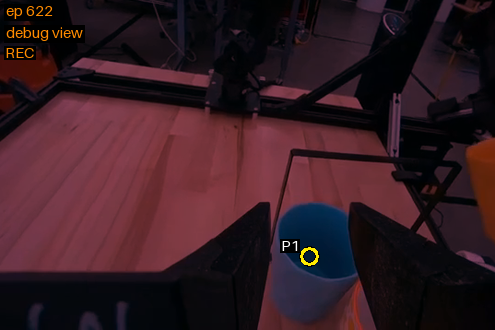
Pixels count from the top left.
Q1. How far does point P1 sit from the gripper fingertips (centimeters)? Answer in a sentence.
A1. Point P1 is located 25.8 cm from the end effector's fingertips.

